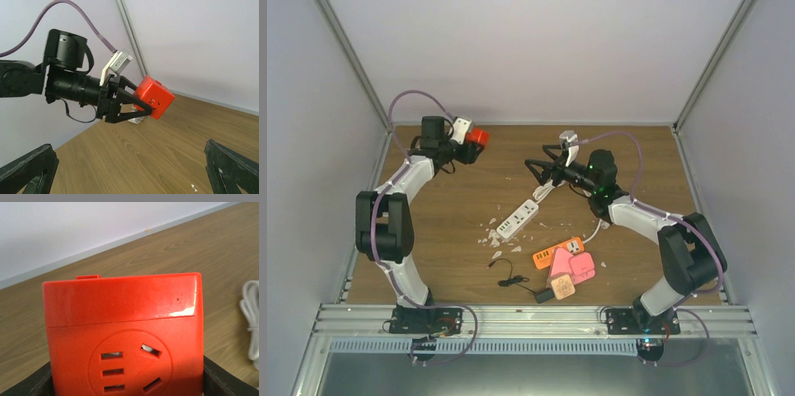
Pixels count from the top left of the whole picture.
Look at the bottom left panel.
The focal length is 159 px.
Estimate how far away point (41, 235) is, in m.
0.276
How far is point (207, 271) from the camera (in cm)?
35.2
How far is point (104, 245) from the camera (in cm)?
37.3
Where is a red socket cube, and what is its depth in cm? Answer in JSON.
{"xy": [121, 335], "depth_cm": 5.6}
